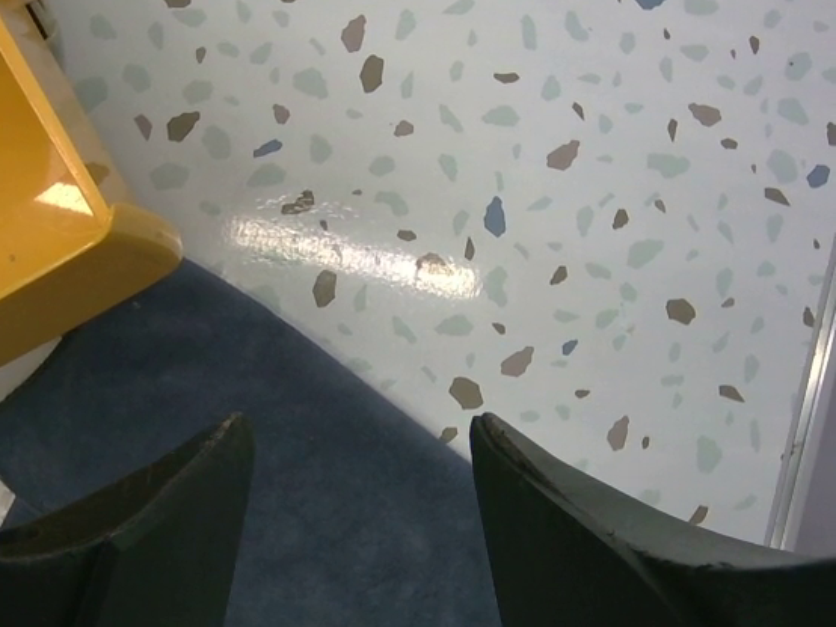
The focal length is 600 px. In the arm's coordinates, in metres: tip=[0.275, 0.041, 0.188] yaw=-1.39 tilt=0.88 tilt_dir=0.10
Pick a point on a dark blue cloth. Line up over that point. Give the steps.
Dark blue cloth: at (361, 605)
Spot straight below the gripper: (333, 386)
Error right in the picture ≈ 0.016 m
Error up in the picture ≈ -0.121 m
Picture right, in the arm's axes = (cos(yaw), sin(yaw)) = (cos(-1.39), sin(-1.39)) = (0.180, -0.984)
Picture up, in the arm's axes = (-sin(yaw), cos(yaw)) = (0.984, 0.180)
Move = error right * picture right + error up * picture up = 0.016 * (0.180, -0.984) + (-0.121) * (0.984, 0.180) = (-0.116, -0.038) m
Goal = tip + move = (0.275, 0.041) + (-0.116, -0.038) = (0.159, 0.003) m
Distance to move = sqrt((-0.116)^2 + (-0.038)^2) = 0.122 m
Lined up to begin with (within 0.02 m)? 0.122 >= 0.02, so no
